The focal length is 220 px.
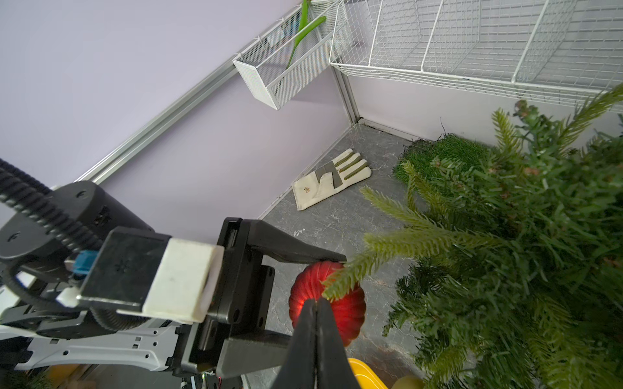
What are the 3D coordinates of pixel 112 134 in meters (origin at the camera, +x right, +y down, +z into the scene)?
(-0.447, -0.114, 0.486)

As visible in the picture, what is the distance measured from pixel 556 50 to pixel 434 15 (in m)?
0.20

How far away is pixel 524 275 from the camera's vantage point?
0.13m

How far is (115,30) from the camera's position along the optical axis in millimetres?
432

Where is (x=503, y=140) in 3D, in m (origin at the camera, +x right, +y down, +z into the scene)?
(0.153, -0.037, 0.175)

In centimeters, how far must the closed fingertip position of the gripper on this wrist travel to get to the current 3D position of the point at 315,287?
4.9

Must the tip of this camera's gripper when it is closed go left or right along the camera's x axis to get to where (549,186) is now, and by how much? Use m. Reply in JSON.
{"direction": "right", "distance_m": 0.120}

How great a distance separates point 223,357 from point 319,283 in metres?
0.07

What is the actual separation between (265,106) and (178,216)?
38.9 cm

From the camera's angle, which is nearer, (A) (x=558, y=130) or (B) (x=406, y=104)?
(A) (x=558, y=130)

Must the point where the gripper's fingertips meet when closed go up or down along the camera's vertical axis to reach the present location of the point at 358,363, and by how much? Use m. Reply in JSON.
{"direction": "down", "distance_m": 0.218}

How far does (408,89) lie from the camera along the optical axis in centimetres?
57.0

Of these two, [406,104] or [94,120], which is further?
[406,104]

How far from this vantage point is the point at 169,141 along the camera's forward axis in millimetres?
548

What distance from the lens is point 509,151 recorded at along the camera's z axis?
15.3 centimetres

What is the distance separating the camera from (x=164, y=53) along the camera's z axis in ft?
1.58

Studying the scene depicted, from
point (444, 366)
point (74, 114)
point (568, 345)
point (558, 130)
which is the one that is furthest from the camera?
point (74, 114)

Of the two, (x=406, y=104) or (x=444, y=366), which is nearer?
(x=444, y=366)

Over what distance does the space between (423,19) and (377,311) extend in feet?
1.80

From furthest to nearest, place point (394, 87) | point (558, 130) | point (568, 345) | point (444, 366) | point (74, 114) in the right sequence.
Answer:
point (394, 87) → point (74, 114) → point (444, 366) → point (568, 345) → point (558, 130)

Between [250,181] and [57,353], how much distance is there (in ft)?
1.61

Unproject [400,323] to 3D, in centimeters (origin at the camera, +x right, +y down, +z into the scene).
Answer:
(8.5, 12.1, 21.1)

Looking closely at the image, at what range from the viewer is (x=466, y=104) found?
0.47 m

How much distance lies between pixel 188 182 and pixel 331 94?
1.719 feet

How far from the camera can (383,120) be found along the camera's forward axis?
0.74 metres

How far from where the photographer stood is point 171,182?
0.58m

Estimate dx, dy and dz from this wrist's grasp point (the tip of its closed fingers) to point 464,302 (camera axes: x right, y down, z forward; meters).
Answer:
(0.088, 0.012, 0.033)
